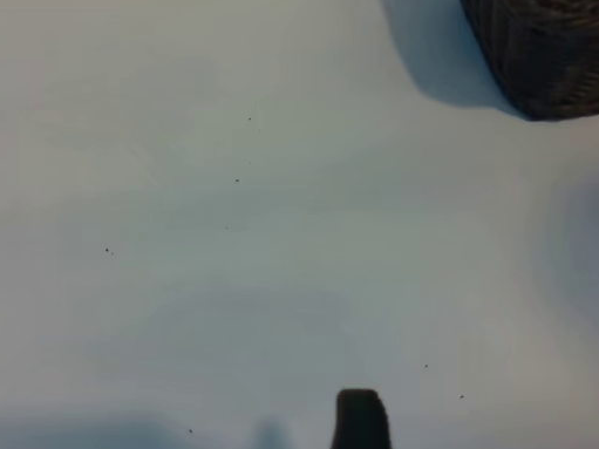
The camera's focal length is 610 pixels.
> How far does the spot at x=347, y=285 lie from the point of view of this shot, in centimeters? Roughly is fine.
about 26 cm
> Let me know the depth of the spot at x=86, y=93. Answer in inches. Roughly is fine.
about 12 in
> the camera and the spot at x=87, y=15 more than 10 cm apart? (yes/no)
yes
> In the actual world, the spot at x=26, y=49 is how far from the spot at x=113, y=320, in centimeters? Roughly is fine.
about 17 cm
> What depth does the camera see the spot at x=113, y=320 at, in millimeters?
about 247 mm
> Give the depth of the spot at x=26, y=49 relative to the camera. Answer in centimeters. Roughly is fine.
about 32 cm
